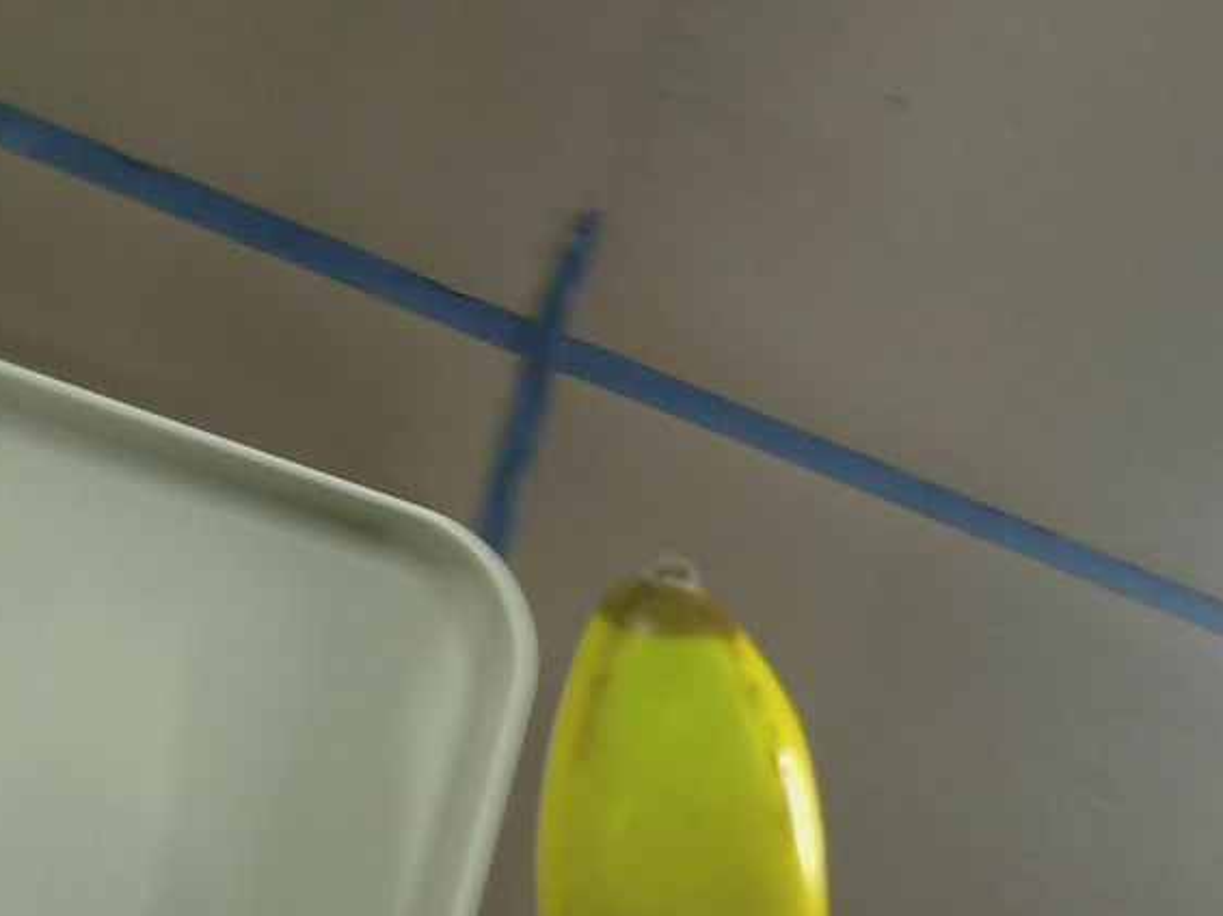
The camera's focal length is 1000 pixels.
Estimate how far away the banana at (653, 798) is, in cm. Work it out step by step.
Physical span: about 3.7 cm
Opposite edges: (543, 798), (817, 798)
Apparent span = 817 - 543 = 274 px
Depth = focal length * physical span / apparent span = 1000 * 3.7 / 274 = 13.5 cm
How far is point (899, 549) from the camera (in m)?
0.28
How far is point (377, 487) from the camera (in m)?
0.24
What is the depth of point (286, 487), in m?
0.23
